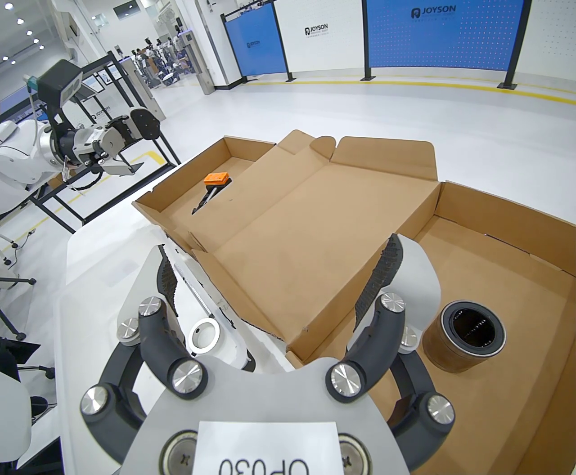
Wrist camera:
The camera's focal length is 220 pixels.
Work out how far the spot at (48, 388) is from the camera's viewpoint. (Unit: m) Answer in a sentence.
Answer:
Its depth is about 1.20 metres.
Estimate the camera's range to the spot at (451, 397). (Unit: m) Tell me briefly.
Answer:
About 0.20 metres.
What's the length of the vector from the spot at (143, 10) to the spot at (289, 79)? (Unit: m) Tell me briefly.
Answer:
Close to 3.74 metres.
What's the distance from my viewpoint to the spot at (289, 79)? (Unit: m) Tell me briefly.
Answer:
Maybe 3.33 metres.
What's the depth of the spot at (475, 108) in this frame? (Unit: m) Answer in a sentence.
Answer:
It's about 1.56 metres away.
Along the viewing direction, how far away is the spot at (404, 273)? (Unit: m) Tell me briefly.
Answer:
Roughly 0.08 metres from the viewpoint.
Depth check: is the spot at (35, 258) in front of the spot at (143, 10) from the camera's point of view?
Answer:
yes
